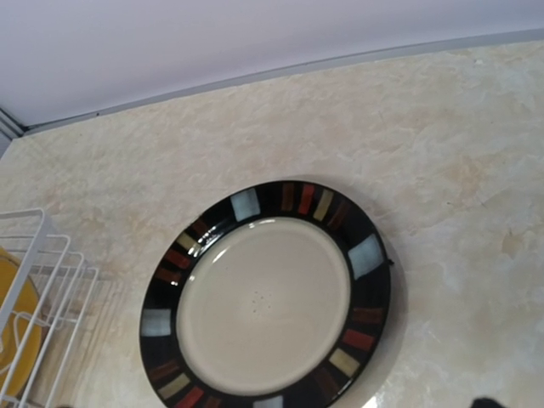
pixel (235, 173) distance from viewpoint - 47 cm
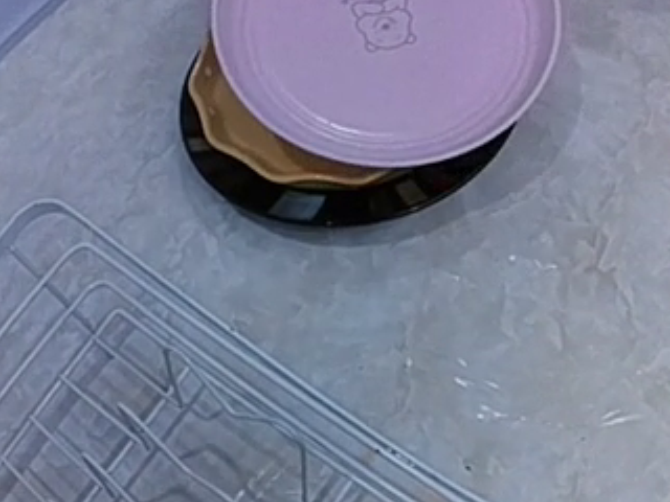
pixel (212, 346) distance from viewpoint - 42 cm
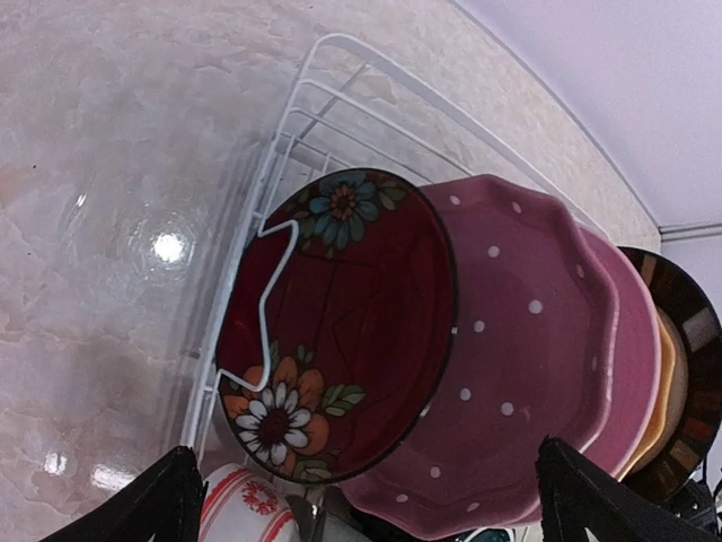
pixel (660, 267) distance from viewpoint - 23 cm
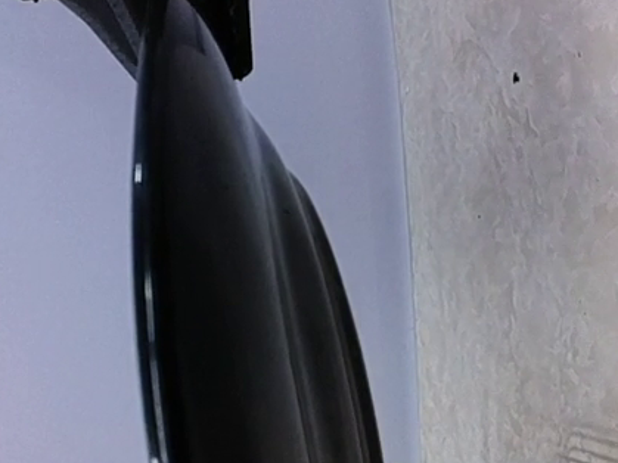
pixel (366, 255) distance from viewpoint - 66 cm
